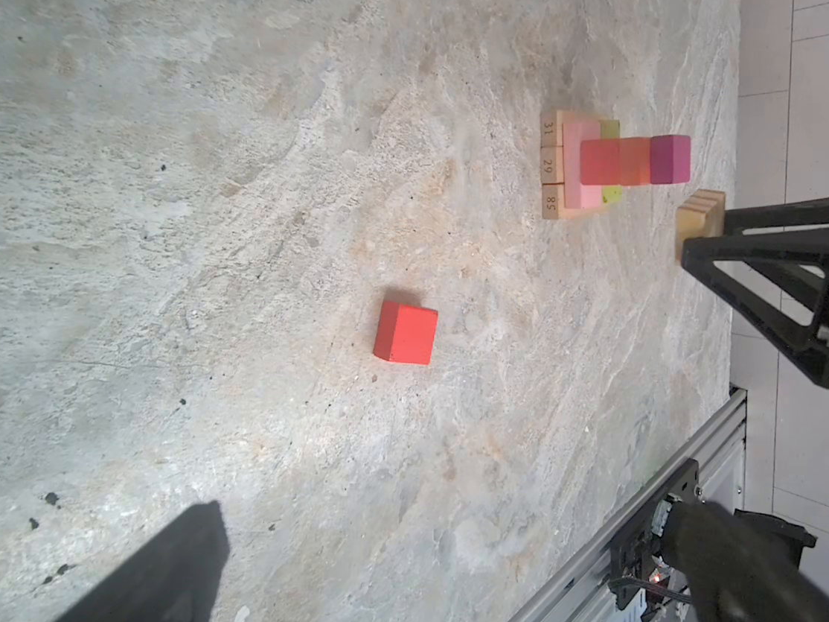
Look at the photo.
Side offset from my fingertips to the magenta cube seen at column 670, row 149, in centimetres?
right: 15.8 cm

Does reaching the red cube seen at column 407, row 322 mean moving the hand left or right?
left

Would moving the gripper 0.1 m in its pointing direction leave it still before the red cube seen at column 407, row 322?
yes

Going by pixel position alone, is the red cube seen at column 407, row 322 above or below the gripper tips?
above

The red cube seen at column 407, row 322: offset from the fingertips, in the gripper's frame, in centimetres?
left: 2.3 cm, down: 7.3 cm, forward: 16.6 cm

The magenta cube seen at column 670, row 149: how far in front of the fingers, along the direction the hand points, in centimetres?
roughly 28.2 cm

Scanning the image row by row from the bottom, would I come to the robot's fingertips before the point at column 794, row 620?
no

